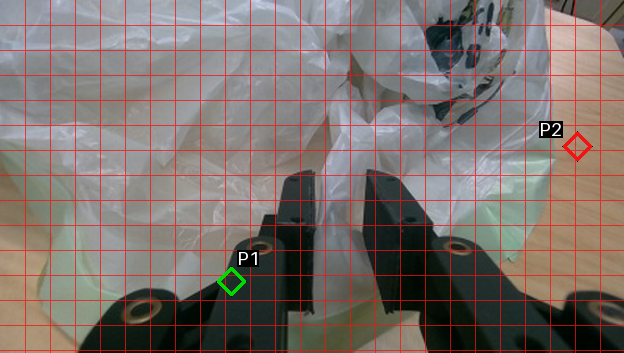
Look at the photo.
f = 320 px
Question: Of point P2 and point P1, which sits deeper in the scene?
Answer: point P2

